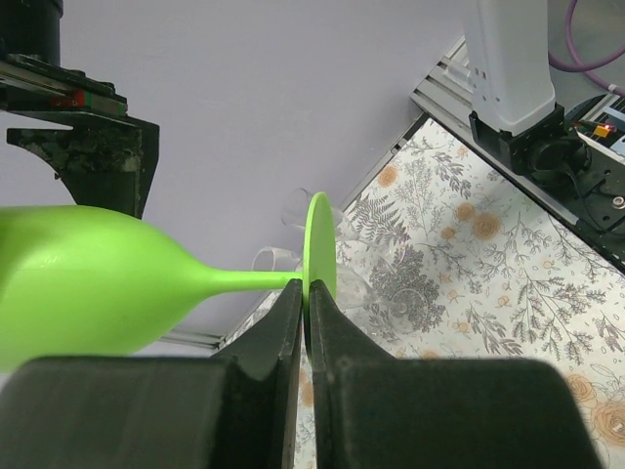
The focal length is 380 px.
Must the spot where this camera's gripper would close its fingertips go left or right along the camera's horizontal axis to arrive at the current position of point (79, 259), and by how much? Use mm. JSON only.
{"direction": "left", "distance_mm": 90}

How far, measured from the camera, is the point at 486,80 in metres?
0.345

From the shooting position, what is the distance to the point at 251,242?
80.5 cm

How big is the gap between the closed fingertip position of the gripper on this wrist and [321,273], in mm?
15

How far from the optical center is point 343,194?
0.796 m

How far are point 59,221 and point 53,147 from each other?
0.097m

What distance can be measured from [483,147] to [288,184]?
1.287 feet

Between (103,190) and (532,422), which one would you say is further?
(103,190)

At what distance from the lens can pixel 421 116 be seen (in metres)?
0.690

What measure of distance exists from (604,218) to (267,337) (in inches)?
18.61

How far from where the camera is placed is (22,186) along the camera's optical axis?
0.567 metres

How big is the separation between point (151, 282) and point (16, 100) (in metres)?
0.117

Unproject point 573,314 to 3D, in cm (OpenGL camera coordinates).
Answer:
(28.9, -8.3, -41.9)

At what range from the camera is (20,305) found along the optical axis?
0.476ft

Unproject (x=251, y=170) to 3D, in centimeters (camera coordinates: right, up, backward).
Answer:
(-11.5, 12.5, -69.0)

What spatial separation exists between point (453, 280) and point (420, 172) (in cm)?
20.0

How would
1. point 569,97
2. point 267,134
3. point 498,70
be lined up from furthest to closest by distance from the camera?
point 267,134
point 569,97
point 498,70

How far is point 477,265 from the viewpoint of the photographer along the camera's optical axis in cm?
51.6

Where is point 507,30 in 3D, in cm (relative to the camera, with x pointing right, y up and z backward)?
(15.1, 16.4, -29.5)

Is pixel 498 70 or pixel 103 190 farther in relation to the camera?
pixel 498 70

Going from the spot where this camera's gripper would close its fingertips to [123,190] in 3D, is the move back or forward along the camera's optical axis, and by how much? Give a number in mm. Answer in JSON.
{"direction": "forward", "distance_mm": 71}

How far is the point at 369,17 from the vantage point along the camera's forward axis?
0.582 m

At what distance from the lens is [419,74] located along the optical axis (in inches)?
26.82

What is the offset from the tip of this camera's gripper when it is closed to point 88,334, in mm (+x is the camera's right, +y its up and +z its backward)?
(-89, -20, -5)

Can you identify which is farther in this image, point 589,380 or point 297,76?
point 297,76

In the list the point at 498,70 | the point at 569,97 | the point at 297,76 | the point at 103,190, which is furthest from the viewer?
the point at 297,76

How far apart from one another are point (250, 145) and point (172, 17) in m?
0.221
